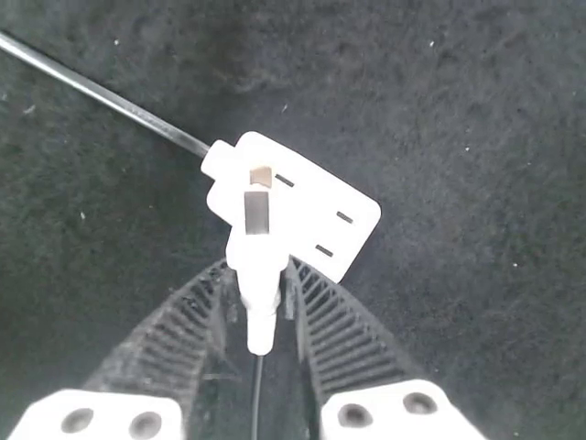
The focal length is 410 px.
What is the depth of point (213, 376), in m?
0.09
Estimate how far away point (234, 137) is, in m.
0.14
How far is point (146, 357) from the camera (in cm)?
8.6
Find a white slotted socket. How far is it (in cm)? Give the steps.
Pixel: (326, 222)
Edge pixels: (206, 157), (363, 243)
Span in pixels = sqrt((363 - 206)^2 + (243 - 157)^2) = 179 px
True span: about 5.6 cm
Distance from the camera = focal length * true span / span in pixels = 410 * 5.6 / 179 = 12.8 cm
